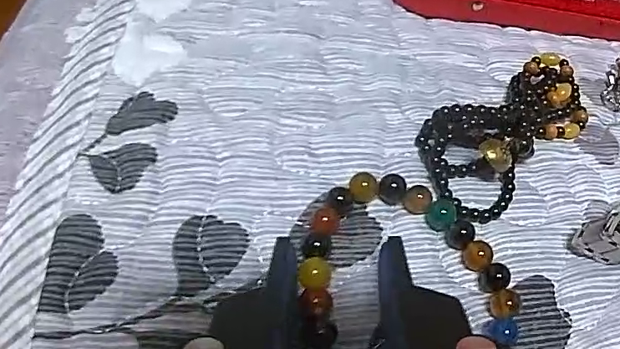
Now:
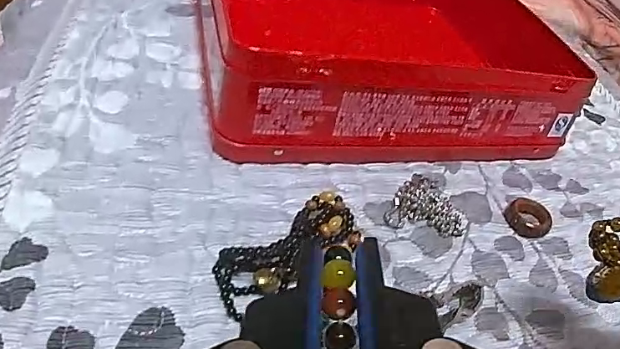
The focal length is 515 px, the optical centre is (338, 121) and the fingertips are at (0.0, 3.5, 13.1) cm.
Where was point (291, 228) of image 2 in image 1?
[508, 94]
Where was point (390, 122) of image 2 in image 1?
out of view
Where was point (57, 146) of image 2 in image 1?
out of view
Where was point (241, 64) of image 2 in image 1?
out of view
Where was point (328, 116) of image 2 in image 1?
out of view
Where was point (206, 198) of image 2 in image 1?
[393, 53]
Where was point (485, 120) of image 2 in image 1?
out of view
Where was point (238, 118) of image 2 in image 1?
out of view
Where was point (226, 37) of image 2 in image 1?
out of view
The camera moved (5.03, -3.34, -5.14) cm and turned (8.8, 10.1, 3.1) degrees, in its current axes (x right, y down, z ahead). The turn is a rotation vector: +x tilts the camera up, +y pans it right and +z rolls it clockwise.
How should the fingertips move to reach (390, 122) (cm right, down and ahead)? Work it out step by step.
Same point in image 1: out of view, so can't triangulate
Estimated depth ~ 27.9 cm
Right of the camera = (x - centre x) * depth / focal length = (390 - 338) * 27.9 / 515 = 2.8 cm
Down from the camera = (y - centre y) * depth / focal length = (122 - 121) * 27.9 / 515 = 0.1 cm
From the fingertips = (right, down, depth) - fingertips = (2.8, 0.1, 27.9) - (0.0, 3.5, 13.1) = (2.8, -3.4, 14.8) cm
Between the fingers? no
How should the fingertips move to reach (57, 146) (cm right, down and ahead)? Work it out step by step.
Same point in image 1: out of view, so can't triangulate
Estimated depth ~ 24.0 cm
Right of the camera ~ -14.7 cm
Down from the camera ~ 1.3 cm
From the fingertips = (right, down, depth) - fingertips = (-14.7, 1.3, 24.0) - (0.0, 3.5, 13.1) = (-14.7, -2.2, 10.9) cm
Between the fingers? no
